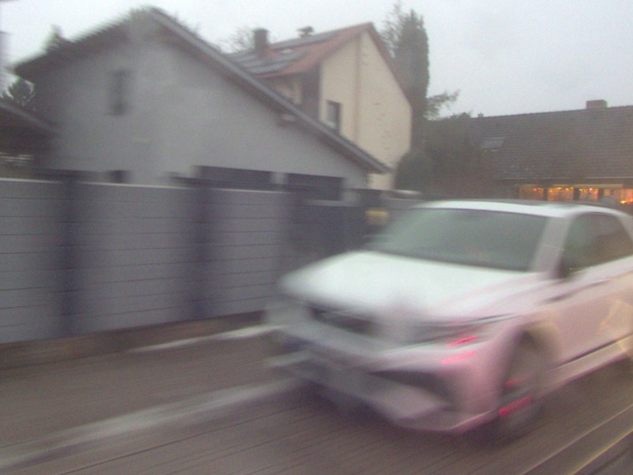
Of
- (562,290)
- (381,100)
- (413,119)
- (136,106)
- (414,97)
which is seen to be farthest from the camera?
(413,119)

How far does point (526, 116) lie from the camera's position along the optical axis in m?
41.0

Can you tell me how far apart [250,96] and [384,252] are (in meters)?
10.7

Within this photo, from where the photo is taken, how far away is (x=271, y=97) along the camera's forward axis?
1511cm

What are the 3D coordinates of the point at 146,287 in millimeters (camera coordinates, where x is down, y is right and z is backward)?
(483, -1694, -5706)

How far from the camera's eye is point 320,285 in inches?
176

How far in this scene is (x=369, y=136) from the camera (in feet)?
94.9

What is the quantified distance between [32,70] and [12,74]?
0.63ft

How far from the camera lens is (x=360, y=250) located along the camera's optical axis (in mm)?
5254

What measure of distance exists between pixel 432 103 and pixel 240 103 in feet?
81.4

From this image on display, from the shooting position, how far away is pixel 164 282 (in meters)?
5.88

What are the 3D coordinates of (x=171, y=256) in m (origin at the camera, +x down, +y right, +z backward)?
(0.18, -1.48, -5.90)

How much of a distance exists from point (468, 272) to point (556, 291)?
688 mm

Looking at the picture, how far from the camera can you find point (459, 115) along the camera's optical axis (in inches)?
1542

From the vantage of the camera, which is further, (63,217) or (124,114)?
(124,114)

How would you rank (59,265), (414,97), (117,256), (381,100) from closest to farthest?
1. (59,265)
2. (117,256)
3. (381,100)
4. (414,97)

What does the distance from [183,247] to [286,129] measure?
409 inches

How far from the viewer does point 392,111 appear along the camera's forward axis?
30.5 metres

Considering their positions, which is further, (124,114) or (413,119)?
(413,119)

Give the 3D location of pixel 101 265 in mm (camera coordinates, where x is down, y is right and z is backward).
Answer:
(260, -2014, -5326)

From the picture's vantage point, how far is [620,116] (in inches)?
1474

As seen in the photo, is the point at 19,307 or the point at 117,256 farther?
the point at 117,256

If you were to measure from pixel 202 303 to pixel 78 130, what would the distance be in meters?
11.4
